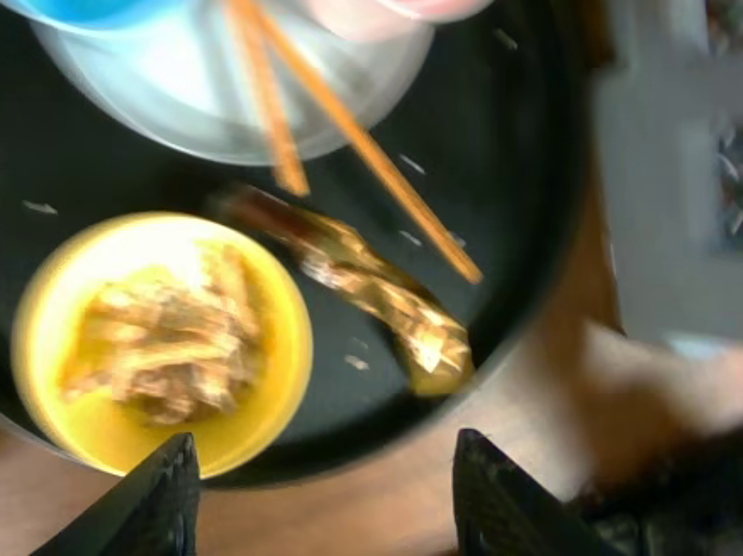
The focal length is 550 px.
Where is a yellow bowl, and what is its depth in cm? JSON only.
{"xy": [134, 241], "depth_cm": 25.4}
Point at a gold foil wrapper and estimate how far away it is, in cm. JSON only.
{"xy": [338, 258], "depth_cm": 27.6}
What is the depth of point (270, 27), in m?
0.268
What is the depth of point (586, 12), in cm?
30.3
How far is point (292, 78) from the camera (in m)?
0.280
